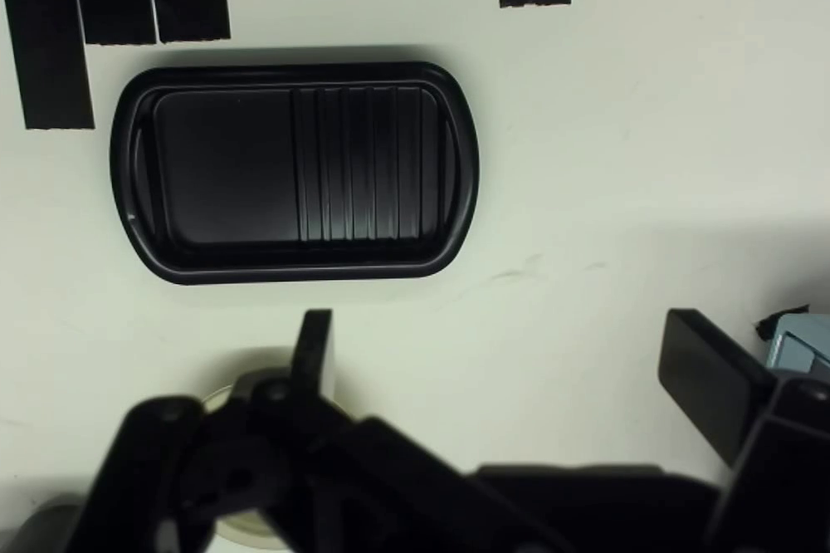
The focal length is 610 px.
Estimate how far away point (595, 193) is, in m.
0.459
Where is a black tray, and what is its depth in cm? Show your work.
Pixel: (296, 169)
Edge pixels: (112, 177), (477, 169)
Size in the image = √((477 − 112)² + (177 − 169)²) = 365 px
Physical size ≈ 25.5 cm
Depth = focal length × physical size / size in the image = 610 × 25.5 / 365 = 42.6 cm
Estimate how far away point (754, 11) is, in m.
0.421
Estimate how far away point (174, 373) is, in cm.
50.3
